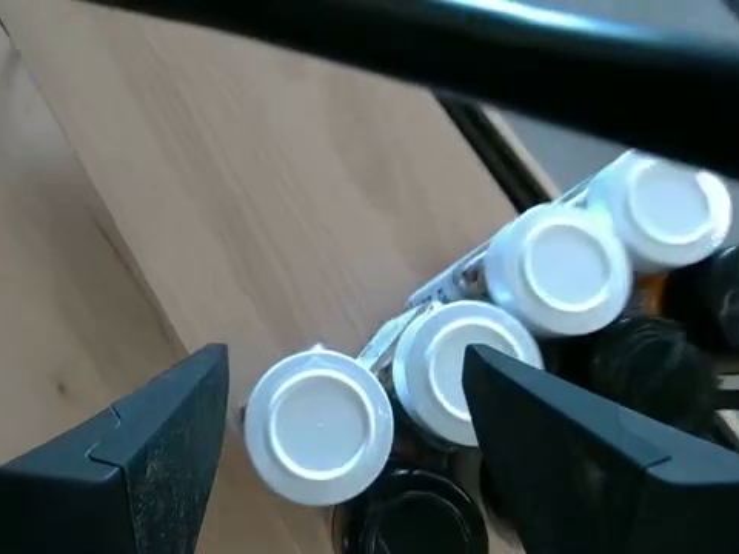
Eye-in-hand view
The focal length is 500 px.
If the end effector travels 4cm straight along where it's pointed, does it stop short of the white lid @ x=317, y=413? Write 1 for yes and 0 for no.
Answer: 0
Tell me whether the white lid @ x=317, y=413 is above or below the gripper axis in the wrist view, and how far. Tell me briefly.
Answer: Offset is 3.3cm down.
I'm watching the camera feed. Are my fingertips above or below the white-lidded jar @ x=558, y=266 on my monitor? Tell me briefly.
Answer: In the photo, the fingertips are below the white-lidded jar @ x=558, y=266.
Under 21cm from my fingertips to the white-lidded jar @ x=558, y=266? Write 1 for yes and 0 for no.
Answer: 1
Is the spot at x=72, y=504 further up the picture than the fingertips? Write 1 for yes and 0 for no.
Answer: 0.
